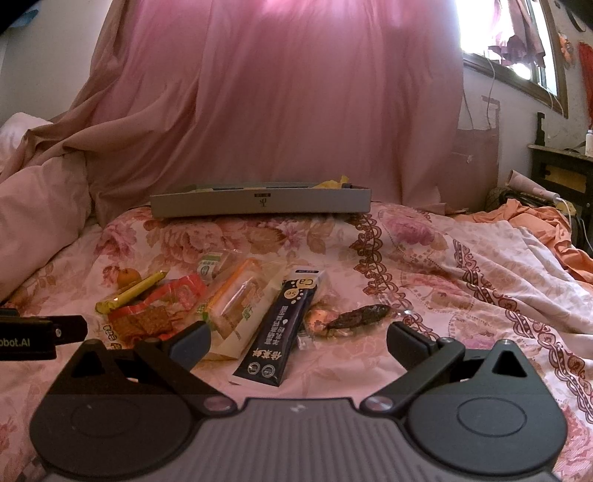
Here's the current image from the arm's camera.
The spot at pixel (402, 61) sits 61.1 cm from the camera.
The spot at pixel (476, 386) sits 5.4 cm from the camera.
The spot at pixel (412, 312) sits 30.5 cm from the camera.
The spot at pixel (372, 111) sits 63.6 cm from the camera.
